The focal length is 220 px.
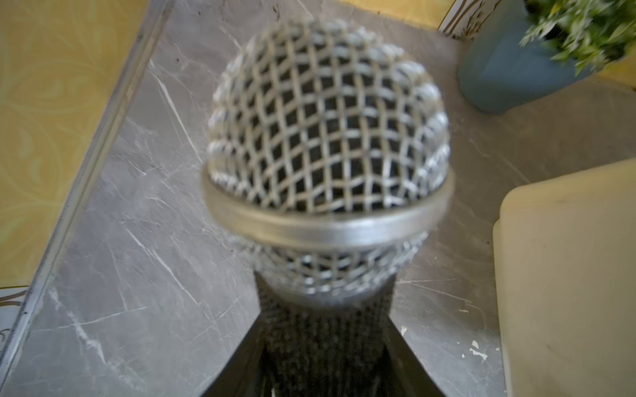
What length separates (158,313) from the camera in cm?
25.8

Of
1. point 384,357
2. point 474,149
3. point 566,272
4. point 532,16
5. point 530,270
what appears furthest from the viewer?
point 474,149

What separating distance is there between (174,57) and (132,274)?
0.909 ft

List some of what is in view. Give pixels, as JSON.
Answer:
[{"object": "microphone", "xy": [327, 138]}]

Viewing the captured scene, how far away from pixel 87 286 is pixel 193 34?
33.8cm

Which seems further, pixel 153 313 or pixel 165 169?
pixel 165 169

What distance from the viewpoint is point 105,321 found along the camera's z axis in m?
0.251

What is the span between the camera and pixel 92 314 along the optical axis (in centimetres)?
25.1

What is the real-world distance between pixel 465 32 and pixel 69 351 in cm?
69.0

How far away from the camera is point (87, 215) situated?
0.884 feet

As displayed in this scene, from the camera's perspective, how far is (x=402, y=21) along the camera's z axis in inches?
14.57

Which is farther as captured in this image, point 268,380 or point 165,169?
point 165,169

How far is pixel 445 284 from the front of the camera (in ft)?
0.963

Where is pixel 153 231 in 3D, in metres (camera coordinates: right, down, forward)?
(-0.205, 0.044, 0.273)

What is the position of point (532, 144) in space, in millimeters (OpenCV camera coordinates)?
(332, -71, 346)

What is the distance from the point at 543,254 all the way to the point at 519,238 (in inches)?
0.73

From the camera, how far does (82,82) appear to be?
0.299 metres

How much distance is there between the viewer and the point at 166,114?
0.301 meters
